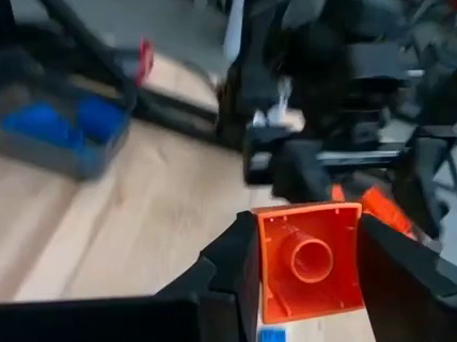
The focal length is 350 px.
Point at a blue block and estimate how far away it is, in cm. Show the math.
Location: (101, 118)
Edge pixels: (89, 138), (107, 101)
Size in pixels = √((107 − 89)² + (138 − 101)²) = 41 px
Physical size ≈ 6.1 cm
Depth = focal length × physical size ÷ size in pixels = 350 × 6.1 ÷ 41 = 52.1 cm
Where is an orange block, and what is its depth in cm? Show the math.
Location: (309, 232)
Edge pixels: (306, 204), (316, 317)
Size in pixels = √((316 − 306)² + (317 − 204)²) = 113 px
Physical size ≈ 3.4 cm
Depth = focal length × physical size ÷ size in pixels = 350 × 3.4 ÷ 113 = 10.5 cm
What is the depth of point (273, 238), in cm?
9.9
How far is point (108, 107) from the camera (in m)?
0.520
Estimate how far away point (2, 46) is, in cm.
49.4
